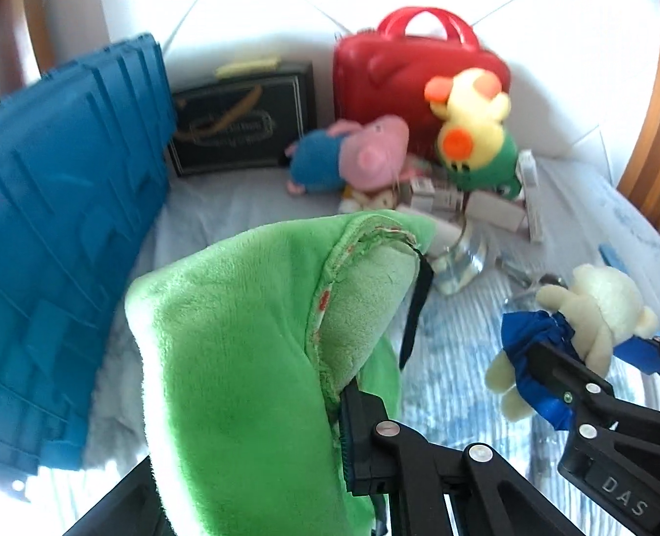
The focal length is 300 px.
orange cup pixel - No orange cup visible
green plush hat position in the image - <251, 363>
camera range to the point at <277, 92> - 40.8 cm
